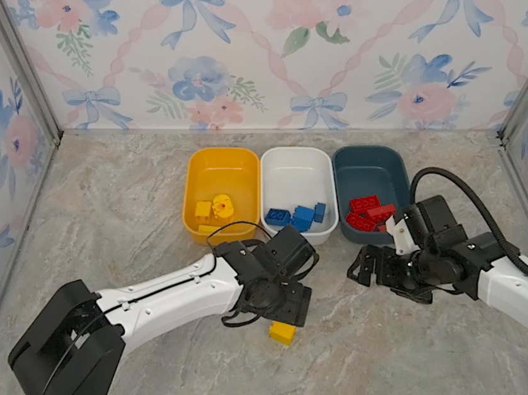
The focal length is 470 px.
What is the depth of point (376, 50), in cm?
108.3
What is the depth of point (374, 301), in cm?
94.1
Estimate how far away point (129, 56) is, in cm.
109.3
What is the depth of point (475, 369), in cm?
86.1
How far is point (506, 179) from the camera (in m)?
1.15
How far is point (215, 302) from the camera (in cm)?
57.0
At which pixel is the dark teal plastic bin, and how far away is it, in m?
(379, 172), 1.134 m
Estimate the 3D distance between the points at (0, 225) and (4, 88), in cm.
30.1
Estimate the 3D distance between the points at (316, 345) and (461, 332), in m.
0.28
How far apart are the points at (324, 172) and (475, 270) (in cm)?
54.2
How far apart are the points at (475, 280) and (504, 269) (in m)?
0.04
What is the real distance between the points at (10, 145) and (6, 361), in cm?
46.7
